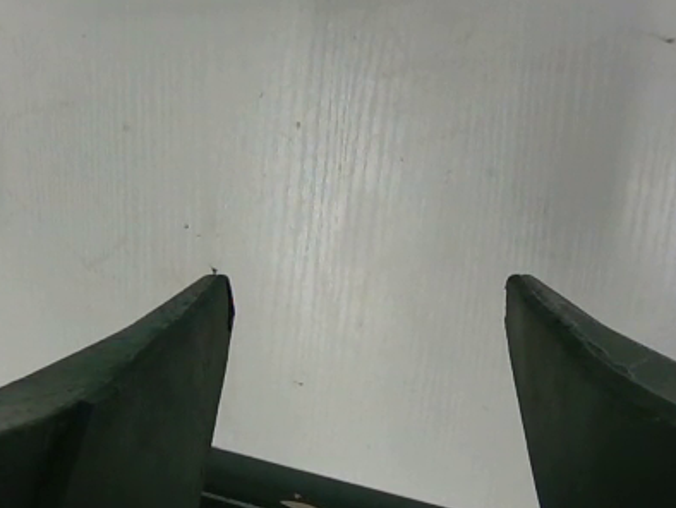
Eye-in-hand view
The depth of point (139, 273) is 326 millimetres.
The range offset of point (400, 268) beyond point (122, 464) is 191 millimetres.
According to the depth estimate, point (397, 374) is 293 millimetres from the camera.
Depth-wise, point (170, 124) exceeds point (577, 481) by 200 millimetres.
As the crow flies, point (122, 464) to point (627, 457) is 63 millimetres.
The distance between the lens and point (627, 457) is 80 millimetres.
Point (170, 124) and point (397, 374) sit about 149 millimetres from each other.
